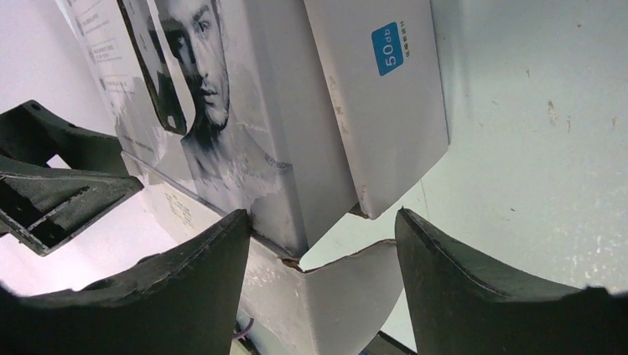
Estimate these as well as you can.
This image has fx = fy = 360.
Query: What depth does the camera see the spot at pixel (123,285) at?
A: 1 cm B: 3 cm C: 7 cm D: 2 cm
Result: C: 7 cm
Query: Is the spot at pixel (411,28) or is the spot at pixel (127,179) the farther one from the camera?
A: the spot at pixel (411,28) B: the spot at pixel (127,179)
Result: B: the spot at pixel (127,179)
Query: What is the distance between the camera and the spot at pixel (305,60)?
A: 6 cm B: 11 cm
Result: B: 11 cm
Query: What is the direct line distance between the spot at pixel (305,60) and the spot at pixel (127,179)?
A: 40 cm B: 22 cm
Result: B: 22 cm
Query: what depth is the spot at pixel (343,209) at
A: 21 cm B: 13 cm
Result: B: 13 cm
Query: More than 17 cm between the camera and the spot at pixel (340,76)?
A: No B: Yes
Result: A: No
Query: Let me check the distance from the spot at pixel (411,28) to the spot at pixel (433,324).
A: 10 cm B: 19 cm
Result: A: 10 cm
